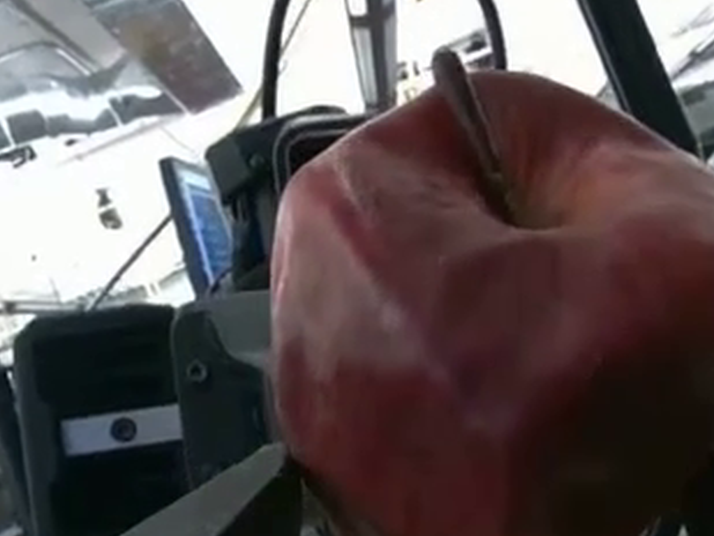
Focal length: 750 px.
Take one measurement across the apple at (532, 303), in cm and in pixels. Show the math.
True size ≈ 6.6 cm
Edge pixels: (310, 491), (700, 161)
Size in pixels = √((700 - 310)² + (491 - 161)²) = 511 px
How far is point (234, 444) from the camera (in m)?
0.166
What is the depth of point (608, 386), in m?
0.080
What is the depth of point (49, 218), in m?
4.406
